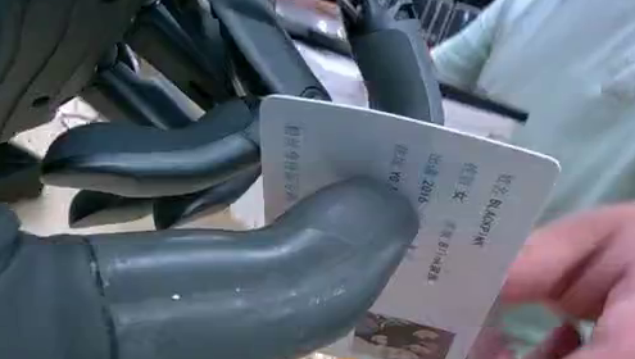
i need the depth for the surface at (503, 16)
Use cm.

79.0 cm

i need the depth for the surface at (611, 99)
Use cm.

60.0 cm

i need the depth for the surface at (577, 116)
Use cm.

62.7 cm

i need the depth for the surface at (506, 67)
Use cm.

73.6 cm

